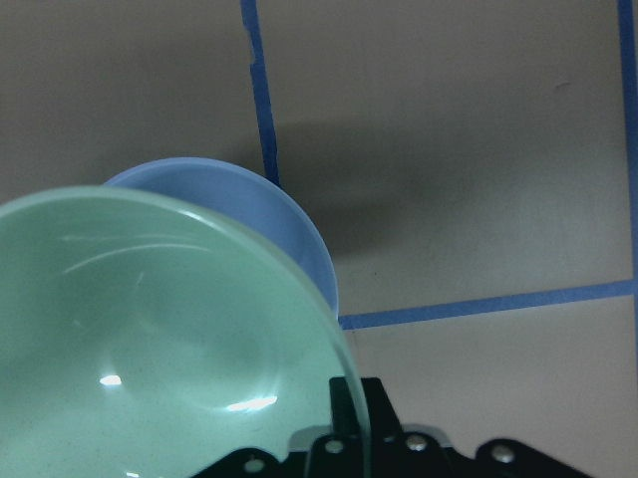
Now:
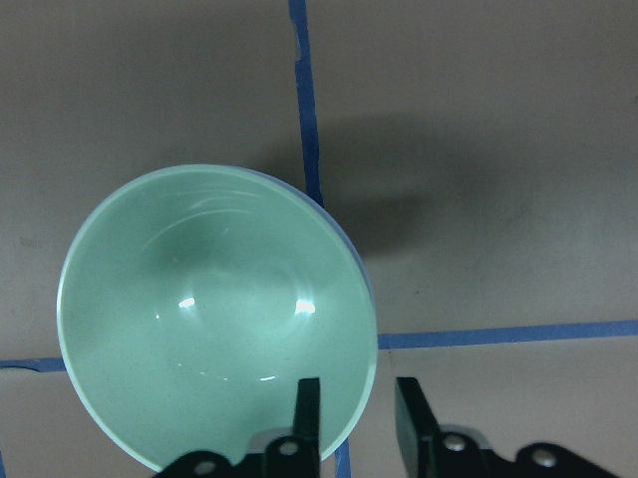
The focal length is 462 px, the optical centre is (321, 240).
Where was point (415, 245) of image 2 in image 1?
[370, 230]
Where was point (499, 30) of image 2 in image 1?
[433, 32]
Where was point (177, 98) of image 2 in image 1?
[141, 102]
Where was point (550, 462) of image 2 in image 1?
on the gripper
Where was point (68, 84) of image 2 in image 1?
[34, 92]
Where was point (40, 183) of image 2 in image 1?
[8, 188]
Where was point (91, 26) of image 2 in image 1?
[55, 38]
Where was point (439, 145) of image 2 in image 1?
[386, 137]
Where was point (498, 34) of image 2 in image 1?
[432, 35]
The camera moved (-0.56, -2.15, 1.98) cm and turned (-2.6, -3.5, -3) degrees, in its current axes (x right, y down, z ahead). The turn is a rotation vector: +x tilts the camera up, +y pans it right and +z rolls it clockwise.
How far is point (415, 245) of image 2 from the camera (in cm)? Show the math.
Match in image 1: (370, 230)
Lens distortion: small
Without the rotation = (370, 230) rotated by (2.6, 3.5, 3) degrees = (400, 212)
Parallax in y = 212 - 245 = -33 px
Pixels from centre = 212 - 240 = -28 px
Depth = (focal length × move down - pixels from centre × move ahead) / parallax = (462 × (-2.15) - (-28) × 1.98) / (-33) = (-993.3 - (-55.44)) / (-33) = -937.86 / (-33) = 28.4 cm
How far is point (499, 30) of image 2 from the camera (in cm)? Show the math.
Match in image 1: (433, 32)
Lens distortion: small
Without the rotation = (433, 32) rotated by (2.6, 3.5, 3) degrees = (478, 9)
Parallax in x = 478 - 499 = -21 px
Pixels from centre = 478 - 321 = 157 px
Depth = (focal length × move right - pixels from centre × move ahead) / parallax = (462 × (-0.56) - 157 × 1.98) / (-21) = (-258.72 - 310.86) / (-21) = -569.58 / (-21) = 27.1 cm
